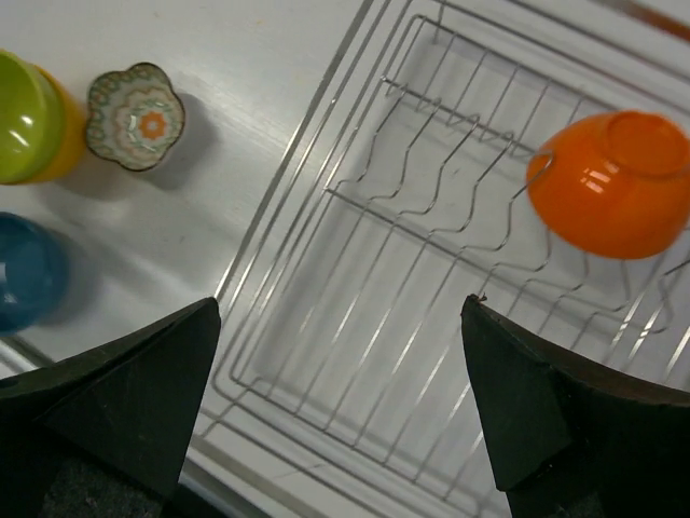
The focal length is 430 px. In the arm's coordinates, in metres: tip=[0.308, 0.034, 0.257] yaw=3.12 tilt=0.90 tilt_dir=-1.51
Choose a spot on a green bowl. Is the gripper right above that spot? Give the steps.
Green bowl: at (32, 112)
Where the gripper would land: (378, 281)
Error right in the picture ≈ -0.310 m
Error up in the picture ≈ 0.153 m
Picture right, in the arm's axes = (cos(yaw), sin(yaw)) = (cos(3.12), sin(3.12)) = (-1.000, 0.022)
Picture up, in the arm's axes = (-sin(yaw), cos(yaw)) = (-0.022, -1.000)
Move = error right × picture right + error up × picture up = -0.310 × (-1.000, 0.022) + 0.153 × (-0.022, -1.000) = (0.307, -0.160) m
Goal = tip + move = (0.308, 0.034) + (0.307, -0.160) = (0.615, -0.126) m
Distance to move = √(0.307² + (-0.160)²) = 0.346 m
Lined up (within 0.02 m)? 0.346 ≥ 0.02, so no
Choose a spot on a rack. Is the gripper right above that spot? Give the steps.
Rack: at (401, 218)
Where the gripper would land: (378, 281)
Error right in the picture ≈ 0.021 m
Error up in the picture ≈ 0.057 m
Picture right, in the arm's axes = (cos(yaw), sin(yaw)) = (cos(3.12), sin(3.12)) = (-1.000, 0.022)
Picture up, in the arm's axes = (-sin(yaw), cos(yaw)) = (-0.022, -1.000)
Move = error right × picture right + error up × picture up = 0.021 × (-1.000, 0.022) + 0.057 × (-0.022, -1.000) = (-0.022, -0.057) m
Goal = tip + move = (0.308, 0.034) + (-0.022, -0.057) = (0.286, -0.023) m
Distance to move = √((-0.022)² + (-0.057)²) = 0.061 m
Lined up (within 0.02 m)? 0.061 ≥ 0.02, so no
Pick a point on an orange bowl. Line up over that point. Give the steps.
Orange bowl: at (609, 178)
Where the gripper would land: (378, 281)
Error right in the picture ≈ 0.157 m
Error up in the picture ≈ 0.071 m
Picture right, in the arm's axes = (cos(yaw), sin(yaw)) = (cos(3.12), sin(3.12)) = (-1.000, 0.022)
Picture up, in the arm's axes = (-sin(yaw), cos(yaw)) = (-0.022, -1.000)
Move = error right × picture right + error up × picture up = 0.157 × (-1.000, 0.022) + 0.071 × (-0.022, -1.000) = (-0.159, -0.068) m
Goal = tip + move = (0.308, 0.034) + (-0.159, -0.068) = (0.149, -0.034) m
Distance to move = √((-0.159)² + (-0.068)²) = 0.173 m
Lined up before the move (within 0.02 m)? 0.173 ≥ 0.02, so no
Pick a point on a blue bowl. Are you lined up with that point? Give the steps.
Blue bowl: at (35, 270)
Where the gripper would land: (378, 281)
Error right in the picture ≈ -0.350 m
Error up in the picture ≈ 0.010 m
Picture right, in the arm's axes = (cos(yaw), sin(yaw)) = (cos(3.12), sin(3.12)) = (-1.000, 0.022)
Picture up, in the arm's axes = (-sin(yaw), cos(yaw)) = (-0.022, -1.000)
Move = error right × picture right + error up × picture up = -0.350 × (-1.000, 0.022) + 0.010 × (-0.022, -1.000) = (0.350, -0.018) m
Goal = tip + move = (0.308, 0.034) + (0.350, -0.018) = (0.658, 0.016) m
Distance to move = √(0.350² + (-0.018)²) = 0.350 m
Lined up (within 0.02 m)? 0.350 ≥ 0.02, so no
